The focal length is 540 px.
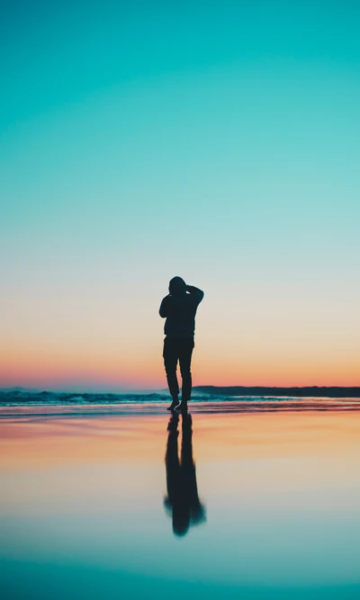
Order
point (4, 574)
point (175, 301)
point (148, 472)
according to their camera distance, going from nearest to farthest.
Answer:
point (4, 574) < point (148, 472) < point (175, 301)

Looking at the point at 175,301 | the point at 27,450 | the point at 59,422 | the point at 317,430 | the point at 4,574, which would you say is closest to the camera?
the point at 4,574

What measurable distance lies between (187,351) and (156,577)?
23.1 feet

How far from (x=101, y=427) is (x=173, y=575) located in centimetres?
382

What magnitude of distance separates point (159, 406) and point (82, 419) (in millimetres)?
3864

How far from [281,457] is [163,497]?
4.07 feet

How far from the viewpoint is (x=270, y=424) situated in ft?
17.7

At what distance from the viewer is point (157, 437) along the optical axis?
159 inches

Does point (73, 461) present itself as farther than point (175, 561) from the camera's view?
Yes

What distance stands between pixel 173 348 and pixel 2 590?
278 inches

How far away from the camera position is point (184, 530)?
1.48 metres

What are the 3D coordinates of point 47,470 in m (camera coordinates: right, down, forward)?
(-0.62, 0.80, 2.52)

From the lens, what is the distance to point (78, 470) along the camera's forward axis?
100.0 inches

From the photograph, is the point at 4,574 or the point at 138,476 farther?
the point at 138,476

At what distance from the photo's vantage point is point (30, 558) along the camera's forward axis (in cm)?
127

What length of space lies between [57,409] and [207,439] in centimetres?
496

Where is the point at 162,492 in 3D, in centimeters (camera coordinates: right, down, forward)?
(-7, 72, 201)

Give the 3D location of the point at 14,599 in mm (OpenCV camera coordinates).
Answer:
(-317, 576, 1036)

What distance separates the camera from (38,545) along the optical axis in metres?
1.36

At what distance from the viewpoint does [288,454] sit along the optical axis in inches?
122

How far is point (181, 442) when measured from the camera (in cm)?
377

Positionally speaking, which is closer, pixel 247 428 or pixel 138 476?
pixel 138 476

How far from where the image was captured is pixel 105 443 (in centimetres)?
367
